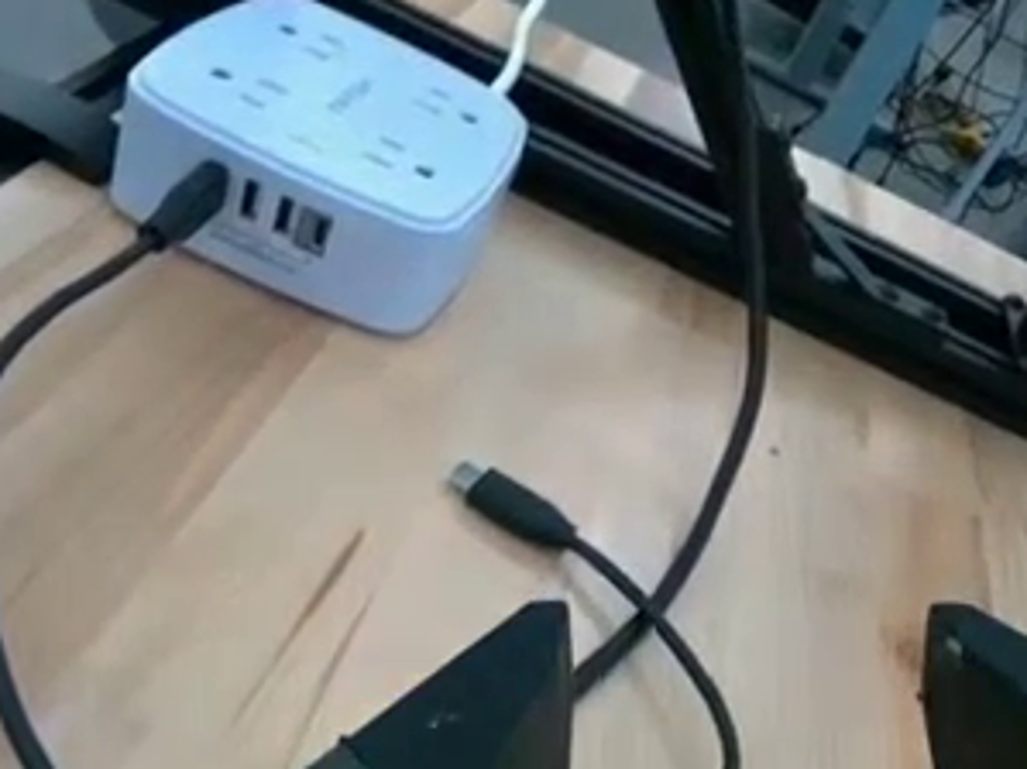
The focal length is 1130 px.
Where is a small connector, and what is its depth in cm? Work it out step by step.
Location: (506, 502)
Opposite edges: (452, 471), (575, 545)
Span in the image = √((575 − 452)² + (545 − 471)²) = 144 px
True span ≈ 3.8 cm
Depth = focal length × true span / span in the image = 1130 × 3.8 / 144 = 29.8 cm
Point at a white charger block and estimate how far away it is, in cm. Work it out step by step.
Location: (362, 139)
Opposite edges: (136, 72), (484, 235)
Span in the image = √((484 − 136)² + (235 − 72)²) = 384 px
True span ≈ 9.9 cm
Depth = focal length × true span / span in the image = 1130 × 9.9 / 384 = 29.1 cm
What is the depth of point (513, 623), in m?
0.098
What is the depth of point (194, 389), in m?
0.276
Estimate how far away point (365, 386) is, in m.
0.305
